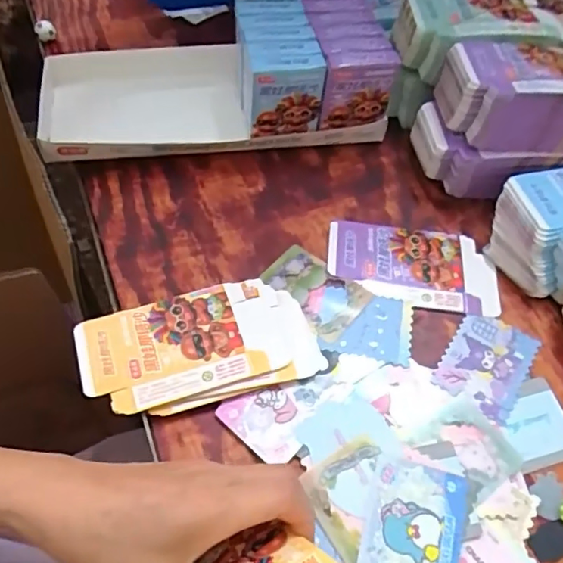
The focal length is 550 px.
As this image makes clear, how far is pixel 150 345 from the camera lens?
0.418m

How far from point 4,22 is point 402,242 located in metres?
0.616

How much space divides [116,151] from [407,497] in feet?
1.288

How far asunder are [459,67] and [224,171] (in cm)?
23.7

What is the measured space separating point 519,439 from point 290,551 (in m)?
0.203

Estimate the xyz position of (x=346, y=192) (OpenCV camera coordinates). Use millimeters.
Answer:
(64, -86, 537)

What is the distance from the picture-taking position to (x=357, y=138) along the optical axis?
0.563m

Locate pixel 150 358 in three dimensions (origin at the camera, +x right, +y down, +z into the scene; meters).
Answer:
(-0.098, 0.057, 0.412)

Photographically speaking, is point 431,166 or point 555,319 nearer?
point 555,319

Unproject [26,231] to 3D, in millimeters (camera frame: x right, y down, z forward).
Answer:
(-329, -64, 714)

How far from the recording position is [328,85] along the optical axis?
501 millimetres

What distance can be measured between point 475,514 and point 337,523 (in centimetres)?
9.4

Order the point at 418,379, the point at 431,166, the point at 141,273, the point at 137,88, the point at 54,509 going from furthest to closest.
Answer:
the point at 137,88 → the point at 431,166 → the point at 141,273 → the point at 418,379 → the point at 54,509

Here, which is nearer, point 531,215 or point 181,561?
point 181,561

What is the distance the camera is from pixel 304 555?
0.294 metres

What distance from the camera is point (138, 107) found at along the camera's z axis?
0.619m

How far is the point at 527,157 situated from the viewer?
1.635 ft

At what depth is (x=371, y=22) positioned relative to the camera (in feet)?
1.760

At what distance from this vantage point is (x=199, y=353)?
416 millimetres

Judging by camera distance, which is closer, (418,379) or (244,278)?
(418,379)

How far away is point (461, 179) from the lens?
20.14 inches

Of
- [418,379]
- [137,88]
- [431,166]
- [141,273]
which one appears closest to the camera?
[418,379]

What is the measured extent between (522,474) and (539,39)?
39.1 centimetres
